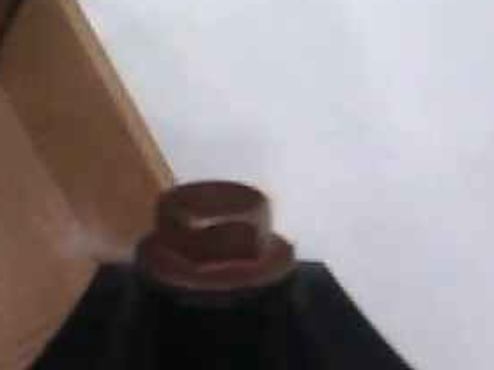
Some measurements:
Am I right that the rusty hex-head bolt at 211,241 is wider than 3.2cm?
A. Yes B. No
B

